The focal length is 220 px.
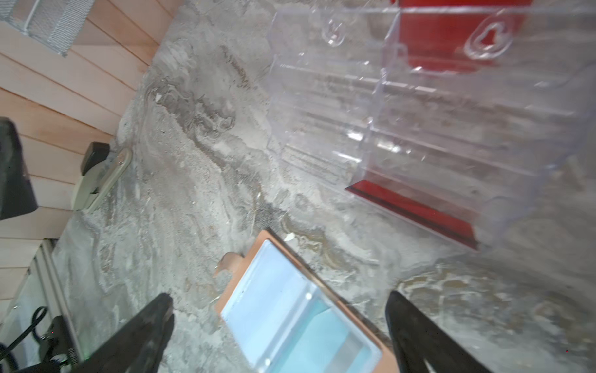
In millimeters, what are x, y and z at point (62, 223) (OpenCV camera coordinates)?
(-579, 86, 489)

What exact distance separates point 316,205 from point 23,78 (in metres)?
0.581

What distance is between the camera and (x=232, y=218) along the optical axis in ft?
0.895

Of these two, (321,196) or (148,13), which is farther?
(148,13)

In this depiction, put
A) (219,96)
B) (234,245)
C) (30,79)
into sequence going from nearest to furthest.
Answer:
(234,245)
(219,96)
(30,79)

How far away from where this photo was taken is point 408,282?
0.626ft

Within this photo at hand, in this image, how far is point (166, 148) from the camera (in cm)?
36.0

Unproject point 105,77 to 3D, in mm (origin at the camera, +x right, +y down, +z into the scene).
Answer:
(-433, -229, 448)

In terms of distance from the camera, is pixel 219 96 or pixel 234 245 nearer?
pixel 234 245

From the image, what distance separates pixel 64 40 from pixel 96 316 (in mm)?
408

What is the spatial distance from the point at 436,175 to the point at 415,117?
0.181ft

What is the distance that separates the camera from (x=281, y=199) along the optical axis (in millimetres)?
253

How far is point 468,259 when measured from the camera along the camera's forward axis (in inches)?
7.09

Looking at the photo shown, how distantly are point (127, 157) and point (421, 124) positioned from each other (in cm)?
47.7

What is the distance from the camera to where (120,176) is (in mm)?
398

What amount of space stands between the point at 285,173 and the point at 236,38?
0.251 m

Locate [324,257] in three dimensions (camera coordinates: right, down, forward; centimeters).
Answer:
(2.5, 6.4, 22.0)

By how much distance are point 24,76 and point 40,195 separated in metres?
0.235

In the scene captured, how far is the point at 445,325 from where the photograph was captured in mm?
177

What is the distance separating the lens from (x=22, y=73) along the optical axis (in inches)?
13.91

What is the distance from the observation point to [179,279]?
28.4 cm

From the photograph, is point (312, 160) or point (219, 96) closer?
point (312, 160)

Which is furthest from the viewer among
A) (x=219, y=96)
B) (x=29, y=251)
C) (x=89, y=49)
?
(x=29, y=251)
